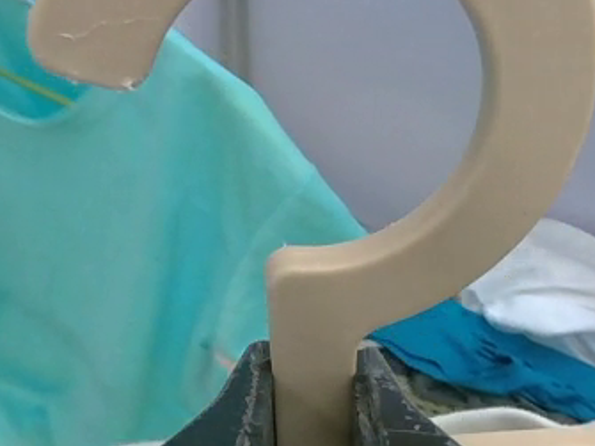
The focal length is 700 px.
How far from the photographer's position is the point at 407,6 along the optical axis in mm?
776

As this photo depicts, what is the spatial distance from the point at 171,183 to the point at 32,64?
138 mm

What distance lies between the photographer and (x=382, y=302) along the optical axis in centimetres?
11.4

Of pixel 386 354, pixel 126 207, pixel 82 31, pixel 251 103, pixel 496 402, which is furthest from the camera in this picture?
pixel 386 354

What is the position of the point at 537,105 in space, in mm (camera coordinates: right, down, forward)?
(34, -17, 99)

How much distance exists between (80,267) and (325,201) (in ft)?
0.754

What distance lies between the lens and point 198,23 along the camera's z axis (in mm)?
919

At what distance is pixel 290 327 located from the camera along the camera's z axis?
11.7 cm

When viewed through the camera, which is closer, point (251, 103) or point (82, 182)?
point (251, 103)

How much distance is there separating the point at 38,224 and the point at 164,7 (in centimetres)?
49.4

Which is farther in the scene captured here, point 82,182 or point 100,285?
point 100,285

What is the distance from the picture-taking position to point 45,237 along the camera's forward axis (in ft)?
1.817

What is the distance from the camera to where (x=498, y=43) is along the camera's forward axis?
0.095 m

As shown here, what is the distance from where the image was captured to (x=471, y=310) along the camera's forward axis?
2.463 feet

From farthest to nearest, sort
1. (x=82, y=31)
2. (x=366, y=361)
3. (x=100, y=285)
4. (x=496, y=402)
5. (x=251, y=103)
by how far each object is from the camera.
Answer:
(x=496, y=402), (x=100, y=285), (x=251, y=103), (x=366, y=361), (x=82, y=31)

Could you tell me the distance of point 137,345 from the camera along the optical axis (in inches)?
20.45

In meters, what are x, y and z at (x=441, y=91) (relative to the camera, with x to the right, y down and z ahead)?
(0.165, -0.149, 0.804)

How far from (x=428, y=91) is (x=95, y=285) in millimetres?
458

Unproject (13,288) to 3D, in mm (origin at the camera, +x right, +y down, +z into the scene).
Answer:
(-256, 60, 627)

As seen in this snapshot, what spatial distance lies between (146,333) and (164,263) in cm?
6.7

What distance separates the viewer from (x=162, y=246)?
0.470m

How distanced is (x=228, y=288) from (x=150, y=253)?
0.060m
